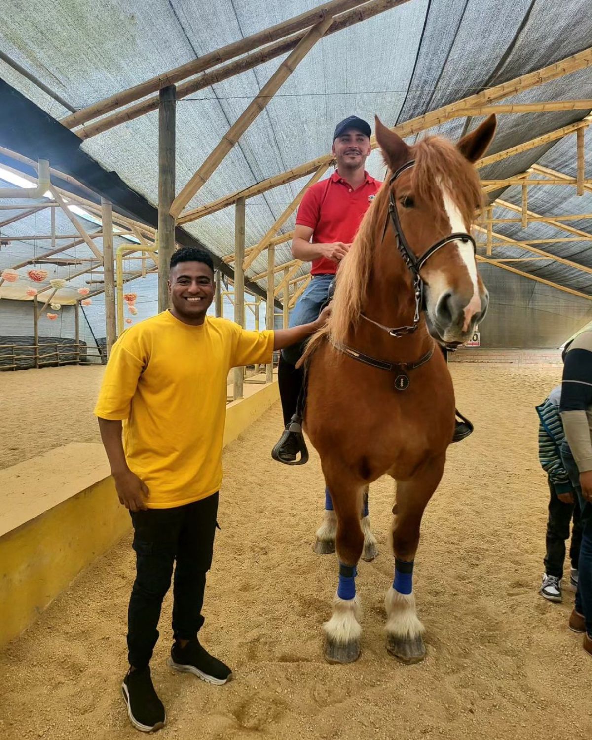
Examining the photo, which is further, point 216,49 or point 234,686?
point 216,49

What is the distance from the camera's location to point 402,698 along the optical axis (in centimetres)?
151

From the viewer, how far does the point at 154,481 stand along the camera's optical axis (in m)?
1.35

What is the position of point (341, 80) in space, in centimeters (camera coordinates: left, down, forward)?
(-41, -260, 362)

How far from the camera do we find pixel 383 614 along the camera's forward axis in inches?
79.7

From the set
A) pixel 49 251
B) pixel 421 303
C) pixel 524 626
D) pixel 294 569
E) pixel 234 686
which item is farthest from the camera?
pixel 49 251

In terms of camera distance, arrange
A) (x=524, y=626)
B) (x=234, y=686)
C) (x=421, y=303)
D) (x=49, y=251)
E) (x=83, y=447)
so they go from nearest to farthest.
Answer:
1. (x=421, y=303)
2. (x=234, y=686)
3. (x=524, y=626)
4. (x=83, y=447)
5. (x=49, y=251)

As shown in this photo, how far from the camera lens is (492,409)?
7.07 metres

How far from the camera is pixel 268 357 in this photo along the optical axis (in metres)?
1.72

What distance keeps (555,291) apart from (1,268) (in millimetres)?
23488

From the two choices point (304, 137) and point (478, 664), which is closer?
point (478, 664)

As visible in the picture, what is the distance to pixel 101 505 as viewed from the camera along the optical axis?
2.45m

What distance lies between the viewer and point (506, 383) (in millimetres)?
10031

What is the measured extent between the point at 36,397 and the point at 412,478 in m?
8.06

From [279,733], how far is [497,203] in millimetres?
14883

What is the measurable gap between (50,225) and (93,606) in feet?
38.0

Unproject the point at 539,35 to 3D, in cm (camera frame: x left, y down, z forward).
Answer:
(-235, -323, 389)

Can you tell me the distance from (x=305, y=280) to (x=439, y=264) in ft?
50.1

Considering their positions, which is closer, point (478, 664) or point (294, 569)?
point (478, 664)

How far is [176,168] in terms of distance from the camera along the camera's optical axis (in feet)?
13.5

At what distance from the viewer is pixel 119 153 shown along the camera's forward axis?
3.48m

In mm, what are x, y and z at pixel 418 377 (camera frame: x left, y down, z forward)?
(-497, 29, 1639)

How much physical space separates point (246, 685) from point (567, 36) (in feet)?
19.9
